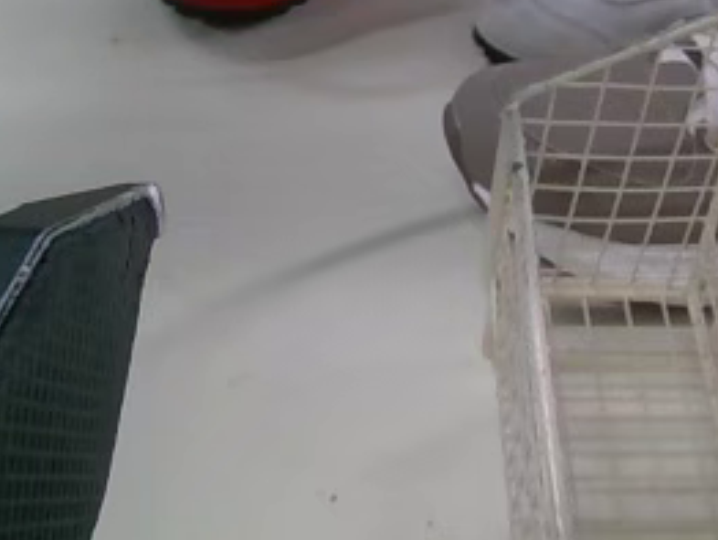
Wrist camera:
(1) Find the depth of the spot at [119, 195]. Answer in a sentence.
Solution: That's 9.7 centimeters.
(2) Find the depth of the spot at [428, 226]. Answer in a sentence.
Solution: That's 36.0 centimeters.
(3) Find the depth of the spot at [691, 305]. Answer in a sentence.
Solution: That's 33.6 centimeters.
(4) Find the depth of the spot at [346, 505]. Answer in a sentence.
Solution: That's 29.5 centimeters.
